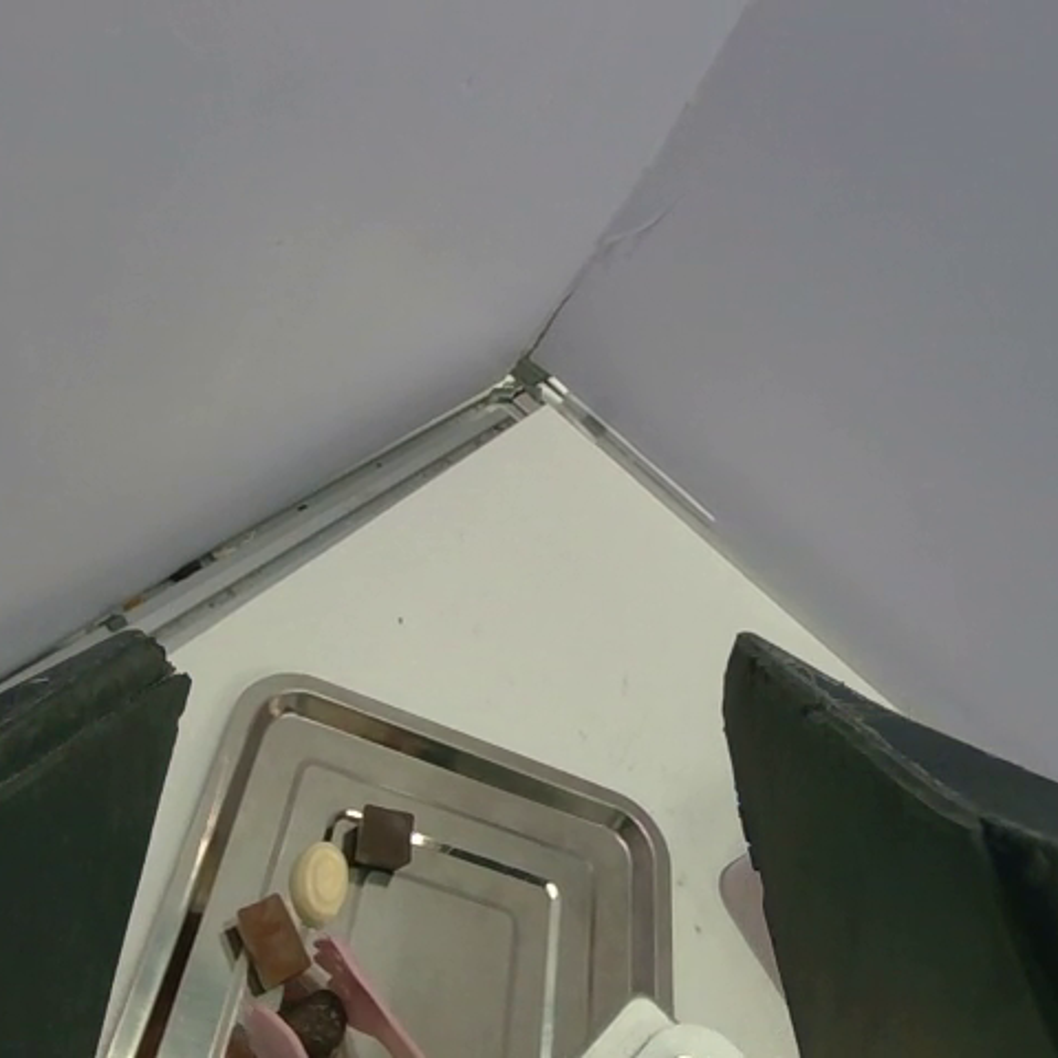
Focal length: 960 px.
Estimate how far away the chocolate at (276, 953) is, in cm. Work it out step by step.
Actual span ≈ 3.5 cm
Edges: (255, 905), (288, 979)
Apparent span = √((288 − 255)² + (979 − 905)²) = 81 px
Distance from the camera = focal length × actual span ÷ apparent span = 960 × 3.5 ÷ 81 = 41.5 cm
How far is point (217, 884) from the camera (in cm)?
43.6
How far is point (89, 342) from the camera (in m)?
0.350
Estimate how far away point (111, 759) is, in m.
0.123
